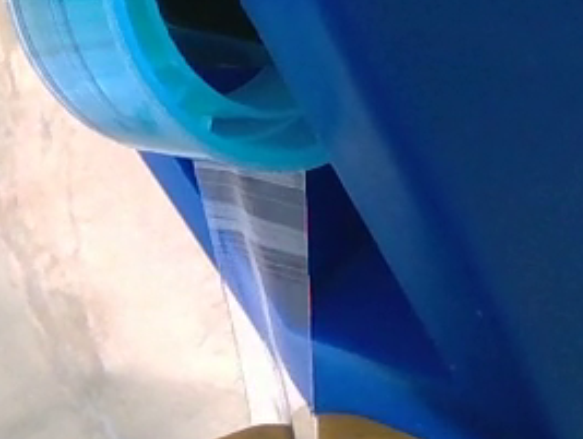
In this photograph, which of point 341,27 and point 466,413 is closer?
point 341,27

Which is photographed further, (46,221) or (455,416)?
(46,221)

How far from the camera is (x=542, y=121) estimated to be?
0.07m

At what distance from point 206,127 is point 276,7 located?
12 millimetres

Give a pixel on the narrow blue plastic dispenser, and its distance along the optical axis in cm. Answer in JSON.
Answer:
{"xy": [527, 22], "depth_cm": 7.0}

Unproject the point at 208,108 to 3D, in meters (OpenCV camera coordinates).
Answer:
(-0.007, -0.009, 0.070)

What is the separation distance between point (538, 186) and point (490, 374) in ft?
0.06

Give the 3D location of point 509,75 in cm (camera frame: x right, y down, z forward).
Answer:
(1.8, -1.2, 7.0)

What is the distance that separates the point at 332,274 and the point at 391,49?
5.0 centimetres

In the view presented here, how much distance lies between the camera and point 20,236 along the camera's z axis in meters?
0.39

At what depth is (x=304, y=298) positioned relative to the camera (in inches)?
3.59

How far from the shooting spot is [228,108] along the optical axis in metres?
0.07

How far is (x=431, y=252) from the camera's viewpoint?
0.241 ft

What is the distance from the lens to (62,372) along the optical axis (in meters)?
0.41

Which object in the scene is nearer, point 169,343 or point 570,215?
point 570,215

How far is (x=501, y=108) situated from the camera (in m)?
0.07

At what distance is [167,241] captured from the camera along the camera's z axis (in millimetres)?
262
